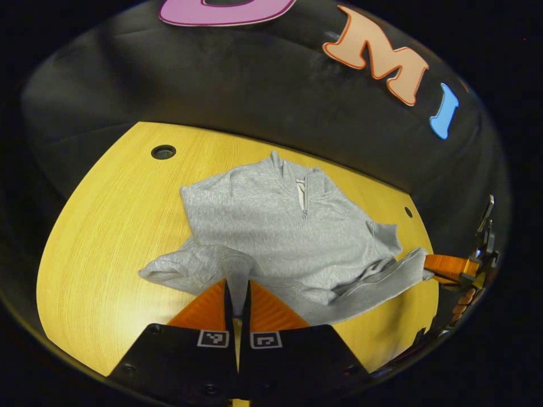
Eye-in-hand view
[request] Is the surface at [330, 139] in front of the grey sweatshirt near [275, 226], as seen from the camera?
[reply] no
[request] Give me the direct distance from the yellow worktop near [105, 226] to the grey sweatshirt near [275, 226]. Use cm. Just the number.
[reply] 26.9
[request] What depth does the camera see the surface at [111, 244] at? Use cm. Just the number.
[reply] 17.2
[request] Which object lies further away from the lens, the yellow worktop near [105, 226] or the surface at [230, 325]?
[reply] yellow worktop near [105, 226]
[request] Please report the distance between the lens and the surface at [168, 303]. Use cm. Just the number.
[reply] 16.2
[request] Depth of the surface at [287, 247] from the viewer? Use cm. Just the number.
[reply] 26.6
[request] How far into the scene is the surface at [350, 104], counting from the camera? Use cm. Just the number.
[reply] 35.1
